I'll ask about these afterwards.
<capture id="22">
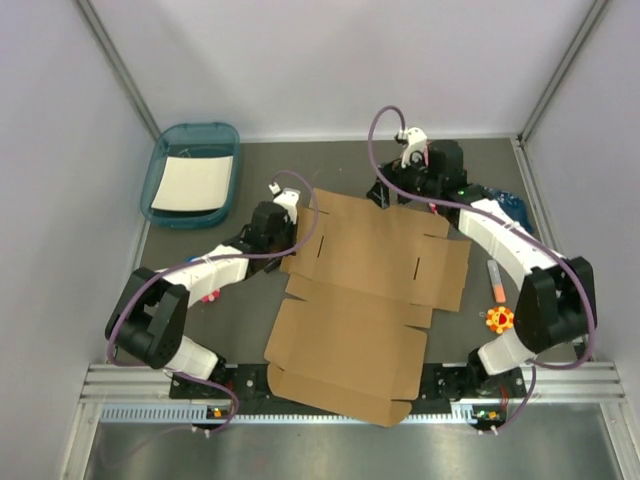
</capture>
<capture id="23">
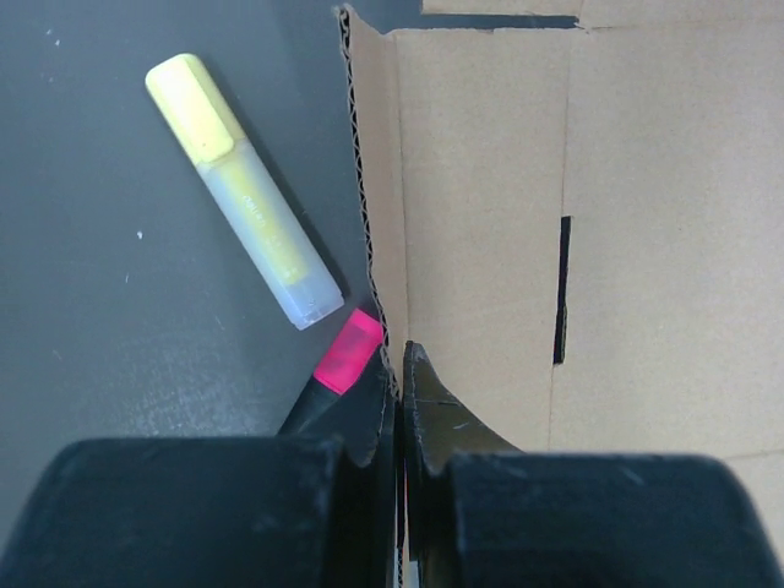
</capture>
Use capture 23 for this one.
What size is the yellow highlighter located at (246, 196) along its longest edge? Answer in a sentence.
That's around 11.4 cm.
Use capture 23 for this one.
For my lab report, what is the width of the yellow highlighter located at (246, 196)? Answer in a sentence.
I'd estimate 2.4 cm.
